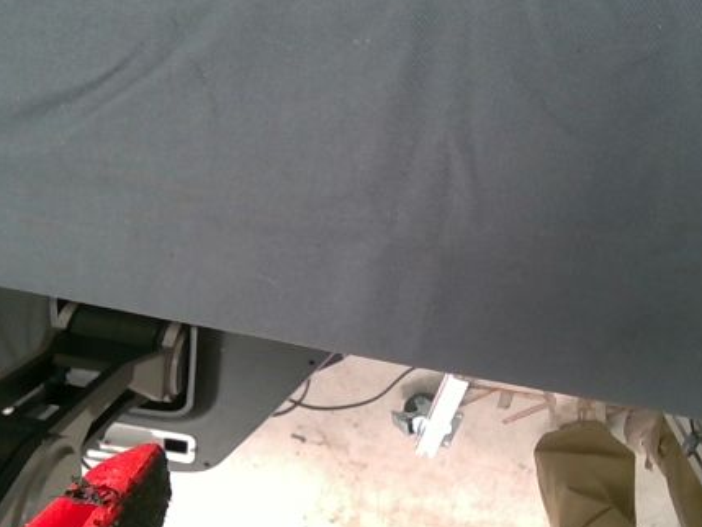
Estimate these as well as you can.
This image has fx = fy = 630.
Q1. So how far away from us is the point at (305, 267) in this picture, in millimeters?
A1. 240 mm

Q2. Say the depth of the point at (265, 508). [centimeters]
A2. 147 cm

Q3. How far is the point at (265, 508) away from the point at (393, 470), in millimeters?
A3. 326 mm

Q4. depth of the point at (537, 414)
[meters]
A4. 1.29 m

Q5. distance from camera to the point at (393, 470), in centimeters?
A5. 138 cm

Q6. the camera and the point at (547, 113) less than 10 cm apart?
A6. no

